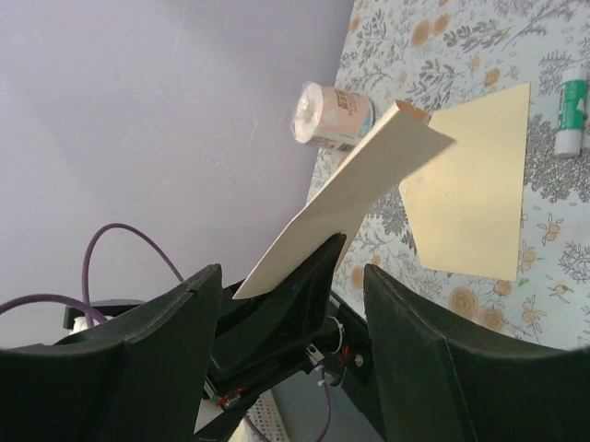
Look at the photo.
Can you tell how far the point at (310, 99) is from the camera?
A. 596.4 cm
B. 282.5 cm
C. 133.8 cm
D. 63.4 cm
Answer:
D.
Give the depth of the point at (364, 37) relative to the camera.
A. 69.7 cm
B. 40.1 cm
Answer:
A.
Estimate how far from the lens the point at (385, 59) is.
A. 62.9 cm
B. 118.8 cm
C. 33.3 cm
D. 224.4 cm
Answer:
A.
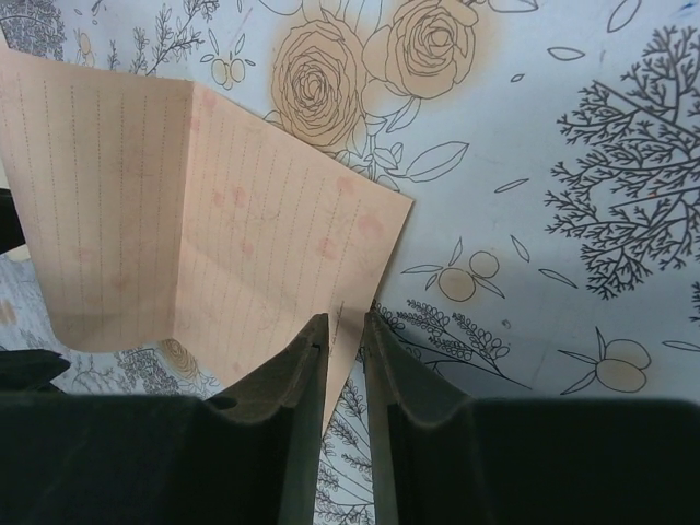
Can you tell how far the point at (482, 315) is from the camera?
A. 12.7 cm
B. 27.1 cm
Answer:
A.
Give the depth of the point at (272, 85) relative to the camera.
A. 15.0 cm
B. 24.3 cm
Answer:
A.
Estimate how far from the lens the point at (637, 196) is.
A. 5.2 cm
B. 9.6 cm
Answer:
B.
